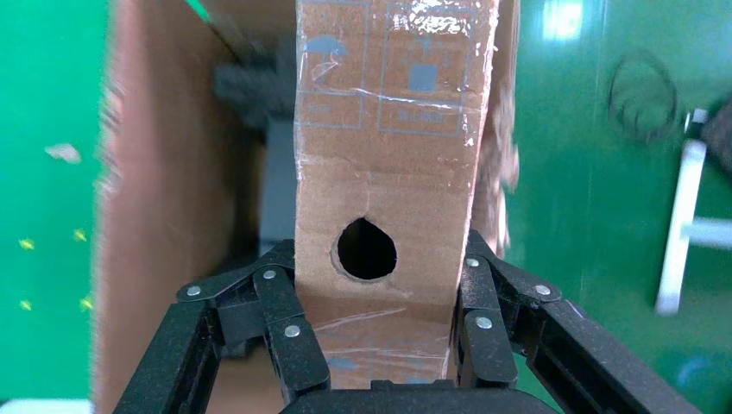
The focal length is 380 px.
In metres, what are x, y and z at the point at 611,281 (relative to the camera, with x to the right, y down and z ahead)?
(0.336, 0.097, 0.517)

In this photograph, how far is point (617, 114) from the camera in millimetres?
492

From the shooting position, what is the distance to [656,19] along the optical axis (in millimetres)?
484

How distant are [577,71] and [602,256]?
0.25 meters

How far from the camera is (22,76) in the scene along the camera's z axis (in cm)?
46.2

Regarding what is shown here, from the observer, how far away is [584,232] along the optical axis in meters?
0.51

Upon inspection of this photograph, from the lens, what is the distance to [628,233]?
510 millimetres

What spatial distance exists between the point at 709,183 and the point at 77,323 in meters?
0.86

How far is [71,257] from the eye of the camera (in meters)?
0.48

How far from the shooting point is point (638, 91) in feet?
1.61

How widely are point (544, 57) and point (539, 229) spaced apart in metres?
0.22

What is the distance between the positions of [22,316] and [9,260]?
2.88 inches

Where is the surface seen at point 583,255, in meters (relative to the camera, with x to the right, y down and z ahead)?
(0.292, 0.061, 0.510)

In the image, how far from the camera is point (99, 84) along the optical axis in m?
0.47

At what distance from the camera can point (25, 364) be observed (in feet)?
1.59

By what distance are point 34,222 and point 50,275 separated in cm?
7.1

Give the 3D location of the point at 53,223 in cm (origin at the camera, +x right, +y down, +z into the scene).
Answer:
(-40.1, 1.6, 47.6)

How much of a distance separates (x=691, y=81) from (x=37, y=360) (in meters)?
0.93
